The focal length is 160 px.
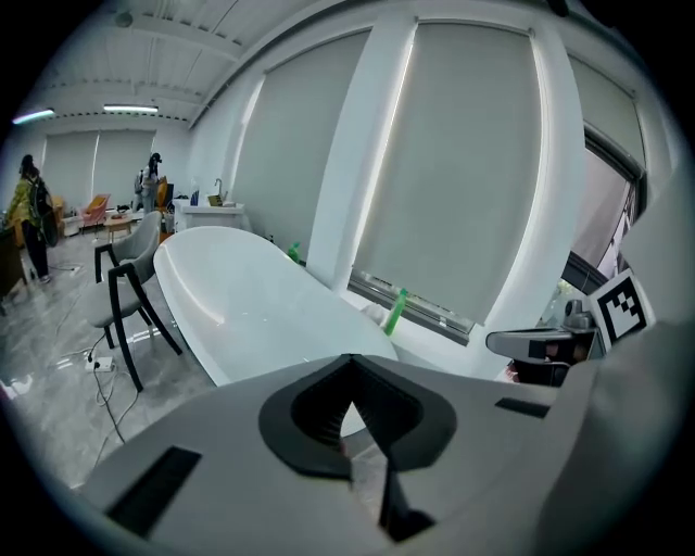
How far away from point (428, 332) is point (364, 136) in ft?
3.455

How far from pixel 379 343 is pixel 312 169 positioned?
111.5cm

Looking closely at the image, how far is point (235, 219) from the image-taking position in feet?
3.806

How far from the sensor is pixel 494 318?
23.00 inches

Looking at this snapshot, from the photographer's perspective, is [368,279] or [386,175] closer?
[386,175]

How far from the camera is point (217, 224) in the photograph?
1.054 meters

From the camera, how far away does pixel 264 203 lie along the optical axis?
1.283 metres

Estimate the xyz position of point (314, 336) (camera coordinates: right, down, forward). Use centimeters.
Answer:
(-17.8, 31.6, 82.9)

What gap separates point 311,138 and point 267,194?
0.597 meters

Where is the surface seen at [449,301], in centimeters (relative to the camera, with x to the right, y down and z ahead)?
(49.0, 12.1, 71.8)

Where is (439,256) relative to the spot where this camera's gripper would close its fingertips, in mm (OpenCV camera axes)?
(420, -146, 599)

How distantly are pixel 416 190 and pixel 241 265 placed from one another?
1107 millimetres

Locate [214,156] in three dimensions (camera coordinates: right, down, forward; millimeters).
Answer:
(-1599, -1435, 1368)

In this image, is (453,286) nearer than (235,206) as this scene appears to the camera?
Yes

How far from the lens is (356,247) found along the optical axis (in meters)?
0.919

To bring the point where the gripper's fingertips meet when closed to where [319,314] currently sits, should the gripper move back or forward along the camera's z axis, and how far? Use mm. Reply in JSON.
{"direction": "forward", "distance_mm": 701}

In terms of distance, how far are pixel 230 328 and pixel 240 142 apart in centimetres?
196.2

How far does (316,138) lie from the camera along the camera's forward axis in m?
0.914

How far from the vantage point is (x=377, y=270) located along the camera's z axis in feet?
2.902

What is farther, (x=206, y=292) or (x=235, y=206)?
(x=235, y=206)

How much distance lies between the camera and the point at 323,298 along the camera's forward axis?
2.608 feet

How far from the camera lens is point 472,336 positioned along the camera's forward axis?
29.76 inches

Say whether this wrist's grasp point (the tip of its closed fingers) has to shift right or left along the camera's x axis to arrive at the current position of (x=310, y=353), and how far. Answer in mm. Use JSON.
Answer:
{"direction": "left", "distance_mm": 213}

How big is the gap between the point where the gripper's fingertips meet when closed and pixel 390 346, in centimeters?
51.7

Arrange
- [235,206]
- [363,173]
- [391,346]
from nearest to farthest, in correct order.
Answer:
[391,346], [363,173], [235,206]

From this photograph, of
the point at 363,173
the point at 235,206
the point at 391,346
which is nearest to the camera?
the point at 391,346

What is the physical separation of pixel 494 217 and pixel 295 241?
1.200m
